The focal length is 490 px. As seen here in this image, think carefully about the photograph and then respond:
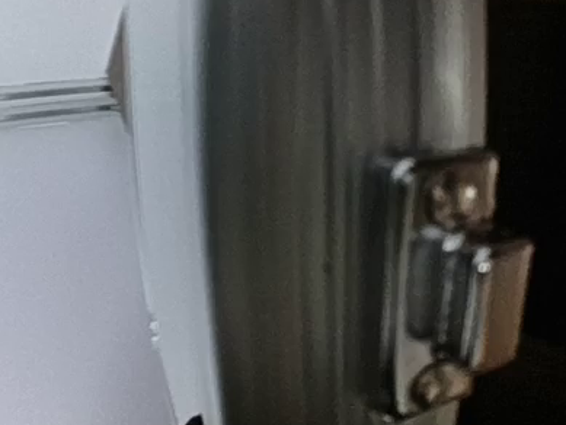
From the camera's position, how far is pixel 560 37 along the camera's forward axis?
0.10 m

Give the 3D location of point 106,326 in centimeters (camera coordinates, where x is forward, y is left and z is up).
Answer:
(37.3, 14.3, -9.2)

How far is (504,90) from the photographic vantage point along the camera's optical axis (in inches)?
4.20

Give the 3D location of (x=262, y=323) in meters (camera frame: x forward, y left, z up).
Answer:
(0.055, 0.002, -0.013)

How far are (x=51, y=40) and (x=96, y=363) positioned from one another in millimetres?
287

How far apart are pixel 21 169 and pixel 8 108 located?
0.06 metres

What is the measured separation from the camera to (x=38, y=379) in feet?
1.06

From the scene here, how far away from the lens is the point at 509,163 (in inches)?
4.24

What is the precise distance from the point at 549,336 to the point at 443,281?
75 mm

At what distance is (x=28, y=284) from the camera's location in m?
0.36

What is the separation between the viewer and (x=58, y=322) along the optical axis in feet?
1.17

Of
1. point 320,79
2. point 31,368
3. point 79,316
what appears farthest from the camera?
point 79,316

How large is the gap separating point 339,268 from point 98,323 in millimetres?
362

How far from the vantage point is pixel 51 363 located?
334mm

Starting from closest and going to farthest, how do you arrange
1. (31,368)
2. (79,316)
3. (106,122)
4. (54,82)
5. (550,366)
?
(550,366) < (31,368) < (79,316) < (54,82) < (106,122)

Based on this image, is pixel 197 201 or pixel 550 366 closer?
pixel 197 201

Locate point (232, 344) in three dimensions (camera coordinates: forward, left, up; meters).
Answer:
(0.056, 0.006, -0.015)

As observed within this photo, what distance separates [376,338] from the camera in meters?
0.06

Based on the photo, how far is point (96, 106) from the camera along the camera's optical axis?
47.6 cm

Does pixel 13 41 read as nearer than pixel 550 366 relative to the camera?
No

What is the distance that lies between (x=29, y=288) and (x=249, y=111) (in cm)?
37.6

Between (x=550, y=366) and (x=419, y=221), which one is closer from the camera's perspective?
(x=419, y=221)

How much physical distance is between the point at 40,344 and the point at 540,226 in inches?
14.01
